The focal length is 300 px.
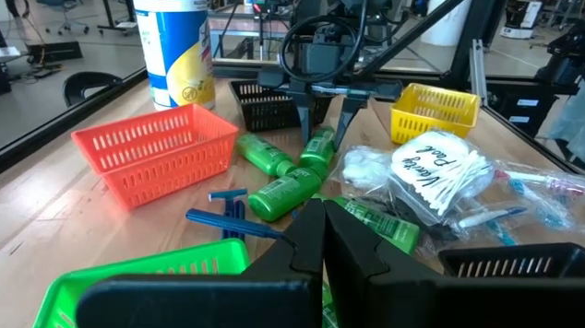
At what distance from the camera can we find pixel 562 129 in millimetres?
2415

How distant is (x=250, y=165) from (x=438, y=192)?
228 mm

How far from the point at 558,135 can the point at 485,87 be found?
8.396 ft

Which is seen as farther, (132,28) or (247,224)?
(132,28)

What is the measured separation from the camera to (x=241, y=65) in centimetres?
76.0

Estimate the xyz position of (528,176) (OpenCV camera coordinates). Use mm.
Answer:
(265, 14, 330)

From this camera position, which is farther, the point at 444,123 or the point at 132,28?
the point at 132,28

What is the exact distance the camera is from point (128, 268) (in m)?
0.19

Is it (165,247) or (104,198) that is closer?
(165,247)

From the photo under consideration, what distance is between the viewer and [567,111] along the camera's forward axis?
7.668 feet

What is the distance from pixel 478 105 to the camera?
0.46m

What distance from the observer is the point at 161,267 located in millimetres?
195

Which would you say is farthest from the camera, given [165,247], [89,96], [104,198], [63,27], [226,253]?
[63,27]

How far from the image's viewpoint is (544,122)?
2.466 ft

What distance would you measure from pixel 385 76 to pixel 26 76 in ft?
14.27

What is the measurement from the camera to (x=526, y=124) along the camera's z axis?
0.74 meters

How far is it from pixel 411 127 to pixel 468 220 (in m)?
0.18

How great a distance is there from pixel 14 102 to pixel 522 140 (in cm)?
386.0

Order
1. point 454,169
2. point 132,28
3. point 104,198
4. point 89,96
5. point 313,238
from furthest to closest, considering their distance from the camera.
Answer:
point 132,28
point 89,96
point 104,198
point 454,169
point 313,238

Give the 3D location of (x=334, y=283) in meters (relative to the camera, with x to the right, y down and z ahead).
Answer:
(0.012, 0.034, 0.084)

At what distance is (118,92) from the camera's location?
59.6cm

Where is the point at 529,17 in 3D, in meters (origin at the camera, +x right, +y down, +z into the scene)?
(3.328, -2.057, 4.149)

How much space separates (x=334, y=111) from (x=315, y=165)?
235 mm
